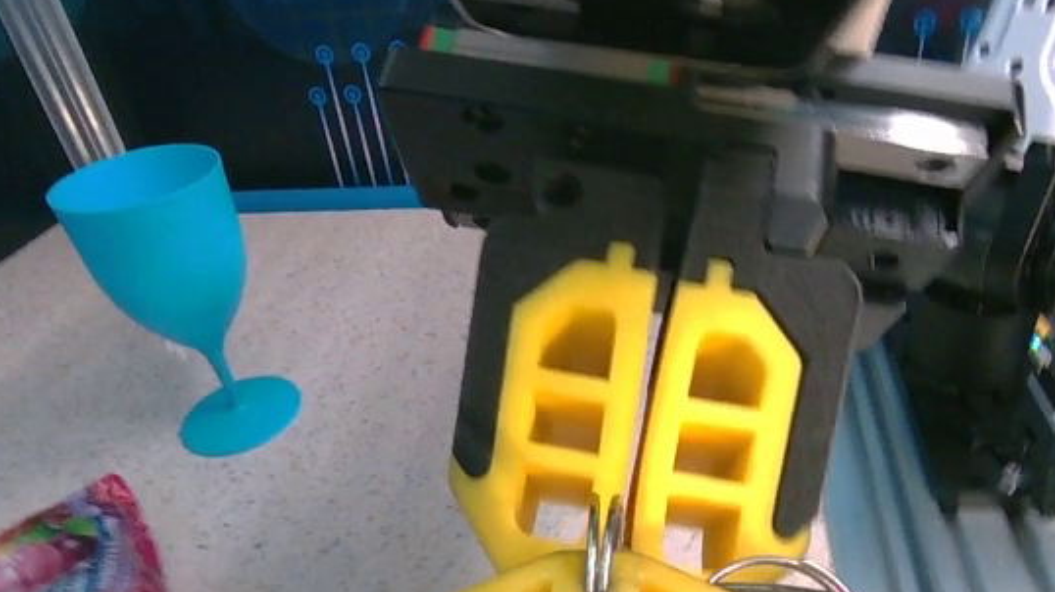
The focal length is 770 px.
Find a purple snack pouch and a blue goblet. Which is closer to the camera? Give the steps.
Purple snack pouch: pixel (67, 583), depth ≈ 32.8 cm
Blue goblet: pixel (150, 220), depth ≈ 36.4 cm
Depths: 32.8 < 36.4
Closer to the camera: purple snack pouch
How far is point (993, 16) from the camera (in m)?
0.352
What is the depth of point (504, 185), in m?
0.132
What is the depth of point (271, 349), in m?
0.543
